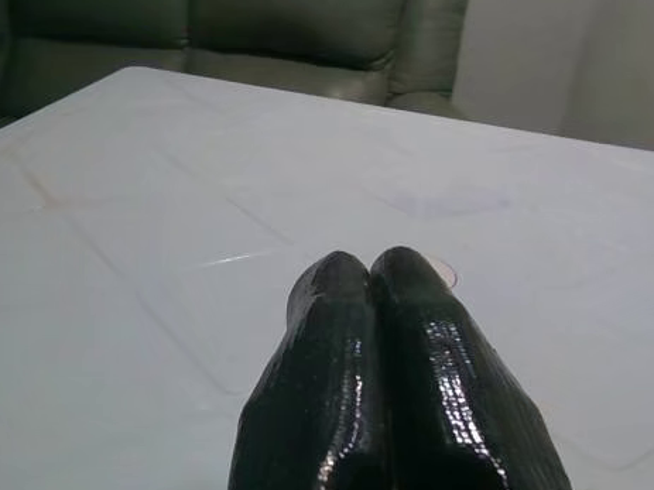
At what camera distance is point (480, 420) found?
0.203 ft

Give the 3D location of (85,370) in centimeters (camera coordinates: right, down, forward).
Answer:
(-10.8, 5.6, 25.5)

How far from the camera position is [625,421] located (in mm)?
268

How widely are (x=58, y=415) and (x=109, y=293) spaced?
0.291ft

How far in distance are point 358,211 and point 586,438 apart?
23.3 cm

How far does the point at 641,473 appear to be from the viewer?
0.790ft

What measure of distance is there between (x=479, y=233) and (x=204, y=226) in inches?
7.88

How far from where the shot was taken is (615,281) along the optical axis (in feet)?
1.279

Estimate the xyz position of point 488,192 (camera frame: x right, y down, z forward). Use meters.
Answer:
(0.140, -0.046, 0.506)

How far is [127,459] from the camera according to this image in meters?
0.217

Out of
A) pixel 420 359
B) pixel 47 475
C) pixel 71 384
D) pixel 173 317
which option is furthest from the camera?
pixel 173 317

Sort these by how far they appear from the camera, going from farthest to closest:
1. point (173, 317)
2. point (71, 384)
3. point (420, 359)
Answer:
point (173, 317) → point (71, 384) → point (420, 359)

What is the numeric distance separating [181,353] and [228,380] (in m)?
0.029

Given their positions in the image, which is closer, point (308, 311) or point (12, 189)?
point (308, 311)

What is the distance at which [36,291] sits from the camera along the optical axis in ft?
0.990

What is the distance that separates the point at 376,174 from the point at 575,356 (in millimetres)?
257

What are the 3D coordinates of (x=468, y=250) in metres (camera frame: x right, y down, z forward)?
(0.098, 0.004, 0.403)

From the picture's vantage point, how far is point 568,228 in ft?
1.509

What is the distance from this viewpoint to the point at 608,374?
0.298m

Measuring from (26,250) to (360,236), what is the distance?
211 mm

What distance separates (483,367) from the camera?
6.7cm

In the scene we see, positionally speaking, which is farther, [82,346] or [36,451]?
[82,346]

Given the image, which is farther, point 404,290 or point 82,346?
point 82,346
